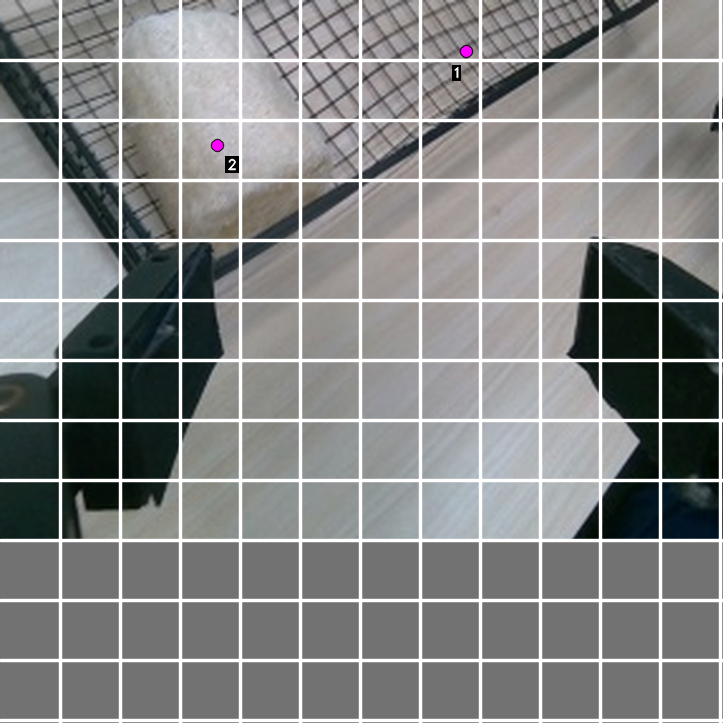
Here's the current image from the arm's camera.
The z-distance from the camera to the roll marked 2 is 18.1 centimetres.
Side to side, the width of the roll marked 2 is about 5.8 centimetres.
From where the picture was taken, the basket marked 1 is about 31.9 centimetres away.
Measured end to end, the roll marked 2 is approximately 8.4 centimetres.
